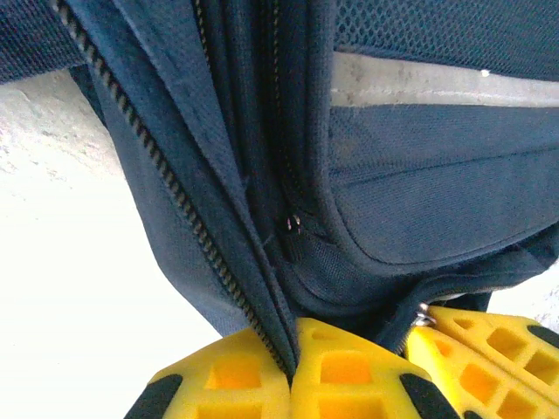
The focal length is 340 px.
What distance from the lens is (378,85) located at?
0.269 feet

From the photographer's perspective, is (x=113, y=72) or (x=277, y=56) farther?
(x=277, y=56)

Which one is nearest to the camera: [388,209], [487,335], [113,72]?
[113,72]

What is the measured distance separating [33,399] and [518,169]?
0.750 ft

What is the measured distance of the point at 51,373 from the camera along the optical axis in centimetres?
15.5

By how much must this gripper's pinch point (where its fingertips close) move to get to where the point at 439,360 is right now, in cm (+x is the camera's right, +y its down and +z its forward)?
(5.1, 1.6, 2.1)

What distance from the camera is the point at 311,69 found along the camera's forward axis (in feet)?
0.220

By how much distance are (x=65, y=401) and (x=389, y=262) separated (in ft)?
0.556

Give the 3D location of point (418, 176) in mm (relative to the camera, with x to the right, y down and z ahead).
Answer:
(39, -10, 98)

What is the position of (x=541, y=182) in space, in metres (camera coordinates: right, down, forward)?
(0.105, -0.011, 0.138)

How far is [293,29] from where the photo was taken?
66mm

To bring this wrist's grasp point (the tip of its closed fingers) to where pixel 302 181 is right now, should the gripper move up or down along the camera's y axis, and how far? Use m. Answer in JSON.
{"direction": "up", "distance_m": 0.042}

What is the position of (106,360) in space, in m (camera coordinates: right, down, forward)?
(-0.087, 0.074, 0.166)

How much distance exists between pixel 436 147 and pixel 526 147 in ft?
0.182

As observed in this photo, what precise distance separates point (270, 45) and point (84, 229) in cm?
11.3

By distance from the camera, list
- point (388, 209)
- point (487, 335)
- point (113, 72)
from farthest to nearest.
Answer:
point (487, 335)
point (388, 209)
point (113, 72)

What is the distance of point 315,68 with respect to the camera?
6.7 cm

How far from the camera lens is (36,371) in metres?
0.151

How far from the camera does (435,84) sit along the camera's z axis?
92 mm

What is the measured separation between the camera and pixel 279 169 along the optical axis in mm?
80

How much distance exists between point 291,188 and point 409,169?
0.118 feet

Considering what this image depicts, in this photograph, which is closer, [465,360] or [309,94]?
[309,94]

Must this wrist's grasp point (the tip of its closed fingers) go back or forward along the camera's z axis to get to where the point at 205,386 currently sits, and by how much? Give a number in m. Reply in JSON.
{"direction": "back", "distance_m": 0.033}

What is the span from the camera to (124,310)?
0.530 ft

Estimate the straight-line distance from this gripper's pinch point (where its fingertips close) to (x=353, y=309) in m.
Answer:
0.028

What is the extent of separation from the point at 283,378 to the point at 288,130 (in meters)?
0.049
